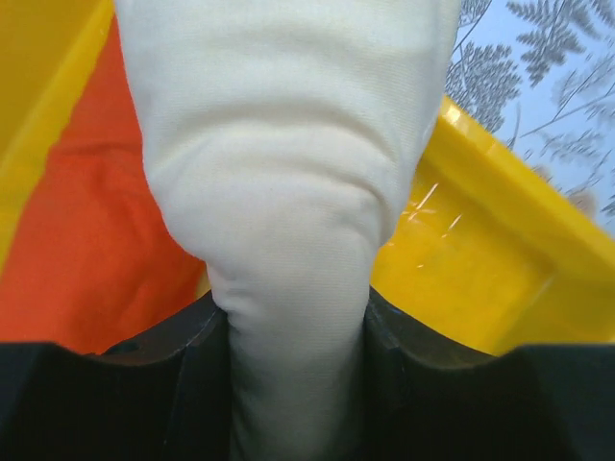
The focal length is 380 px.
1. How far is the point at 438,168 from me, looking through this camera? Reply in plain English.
The range from the camera to the point at 438,168 is 24.1 cm.
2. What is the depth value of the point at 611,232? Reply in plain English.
The camera sees the point at 611,232 at a depth of 27.0 cm.
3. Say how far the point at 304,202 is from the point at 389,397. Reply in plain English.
The point at 304,202 and the point at 389,397 are 4.6 cm apart.
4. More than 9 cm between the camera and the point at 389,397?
no
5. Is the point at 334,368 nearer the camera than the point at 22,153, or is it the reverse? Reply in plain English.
Of the point at 22,153 and the point at 334,368, the one nearer the lens is the point at 334,368.
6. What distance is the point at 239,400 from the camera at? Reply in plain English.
Seen from the camera, the point at 239,400 lies at a depth of 10.5 cm.
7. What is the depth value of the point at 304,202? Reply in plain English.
Relative to the camera, the point at 304,202 sits at a depth of 9.0 cm.
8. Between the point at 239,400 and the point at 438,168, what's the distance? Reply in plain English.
The direct distance between the point at 239,400 and the point at 438,168 works out to 19.4 cm.
